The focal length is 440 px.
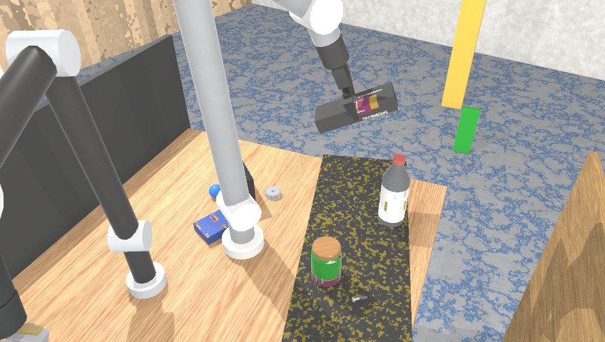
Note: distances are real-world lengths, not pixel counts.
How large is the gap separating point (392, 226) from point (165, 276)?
0.579 meters

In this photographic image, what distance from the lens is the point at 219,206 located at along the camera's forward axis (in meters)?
1.030

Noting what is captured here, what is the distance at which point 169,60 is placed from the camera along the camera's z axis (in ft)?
4.544

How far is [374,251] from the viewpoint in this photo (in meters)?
1.085

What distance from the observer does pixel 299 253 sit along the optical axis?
108.6 cm

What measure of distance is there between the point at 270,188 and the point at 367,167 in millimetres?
315

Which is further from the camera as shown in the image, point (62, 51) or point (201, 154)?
point (201, 154)

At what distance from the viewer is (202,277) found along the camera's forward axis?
1031 mm

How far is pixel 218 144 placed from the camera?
881 mm

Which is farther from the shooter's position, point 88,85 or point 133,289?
point 88,85

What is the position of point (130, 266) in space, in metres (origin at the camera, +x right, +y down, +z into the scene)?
(-0.371, 0.207, 0.946)

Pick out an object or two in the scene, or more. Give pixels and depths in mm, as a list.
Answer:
- jar (326,261): 948 mm
- box (364,107): 1020 mm
- bottle (394,193): 1082 mm

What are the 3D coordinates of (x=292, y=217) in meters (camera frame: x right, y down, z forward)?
(-0.026, 0.127, 1.187)

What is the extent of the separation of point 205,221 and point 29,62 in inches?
25.48

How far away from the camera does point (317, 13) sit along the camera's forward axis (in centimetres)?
84.6

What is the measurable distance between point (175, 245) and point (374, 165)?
0.637m

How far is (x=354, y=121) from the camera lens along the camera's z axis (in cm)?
104.2
